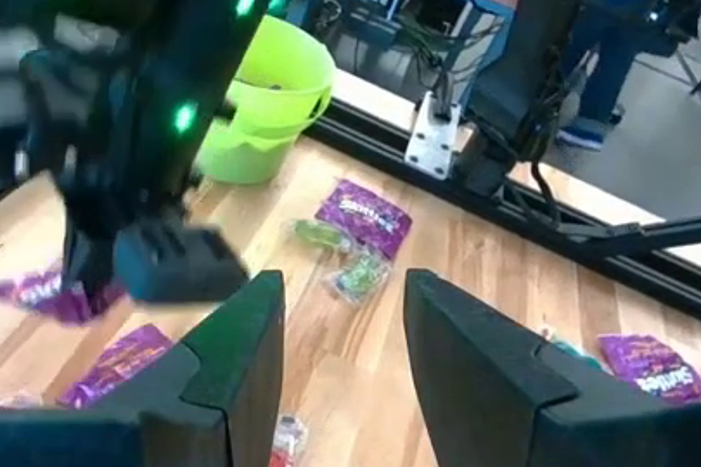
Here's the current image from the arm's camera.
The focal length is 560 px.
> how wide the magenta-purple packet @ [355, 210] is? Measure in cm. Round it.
Somewhere near 8 centimetres.
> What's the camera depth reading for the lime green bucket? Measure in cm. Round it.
46 centimetres.
